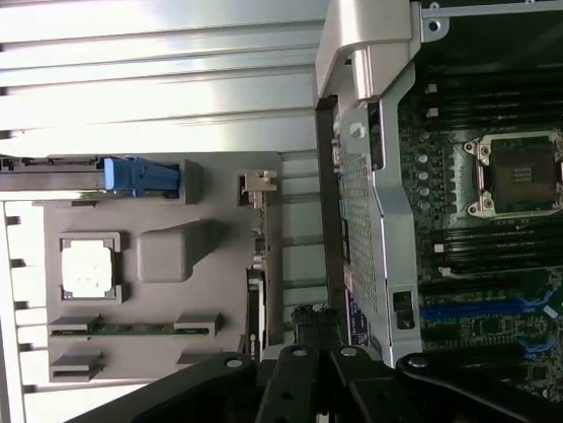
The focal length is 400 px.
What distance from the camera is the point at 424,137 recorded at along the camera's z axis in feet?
1.125

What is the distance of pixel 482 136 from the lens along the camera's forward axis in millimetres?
344

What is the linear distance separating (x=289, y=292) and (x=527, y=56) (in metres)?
0.283

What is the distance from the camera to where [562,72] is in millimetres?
338

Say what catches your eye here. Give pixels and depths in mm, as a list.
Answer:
- gpu [258, 282]: 296 mm

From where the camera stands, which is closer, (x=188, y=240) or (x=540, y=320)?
(x=188, y=240)

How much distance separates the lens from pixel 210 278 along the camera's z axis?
37.1 centimetres

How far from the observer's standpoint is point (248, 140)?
37.0 cm

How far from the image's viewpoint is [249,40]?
1.198ft

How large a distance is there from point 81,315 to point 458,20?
0.377 m

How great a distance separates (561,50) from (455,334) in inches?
9.77

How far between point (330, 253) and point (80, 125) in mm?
261

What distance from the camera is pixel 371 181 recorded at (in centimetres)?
21.8

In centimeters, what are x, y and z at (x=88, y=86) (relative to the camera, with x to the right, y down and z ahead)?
(-18.0, -11.6, 37.3)

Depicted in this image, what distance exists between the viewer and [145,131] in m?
0.373

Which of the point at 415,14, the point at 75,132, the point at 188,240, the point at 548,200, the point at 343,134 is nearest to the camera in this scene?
the point at 415,14

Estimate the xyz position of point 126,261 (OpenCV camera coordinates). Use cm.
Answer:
(-14.2, 4.5, 36.9)

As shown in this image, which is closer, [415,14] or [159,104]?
[415,14]
